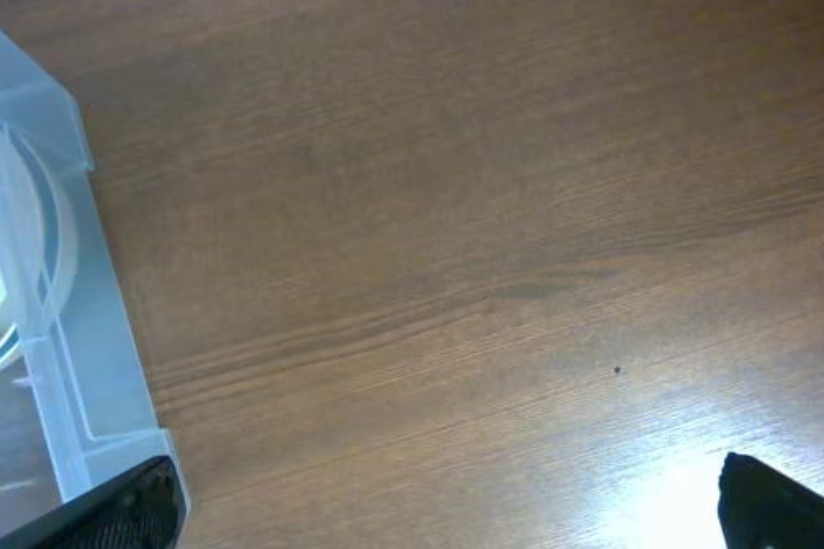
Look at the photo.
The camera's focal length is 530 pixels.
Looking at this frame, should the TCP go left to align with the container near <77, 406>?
yes
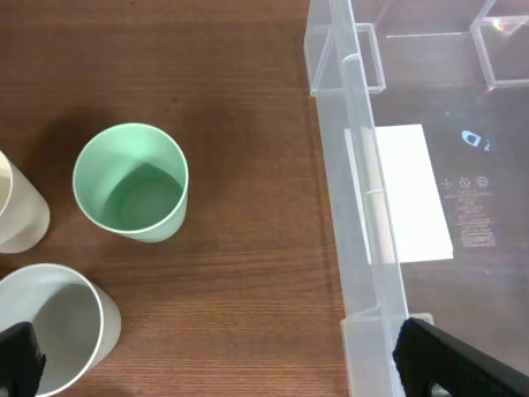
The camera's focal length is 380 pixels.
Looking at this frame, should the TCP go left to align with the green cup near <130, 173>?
yes
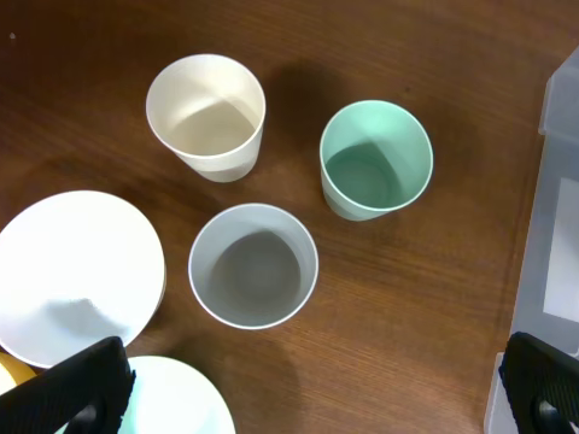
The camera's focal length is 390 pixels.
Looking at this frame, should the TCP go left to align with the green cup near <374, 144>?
no
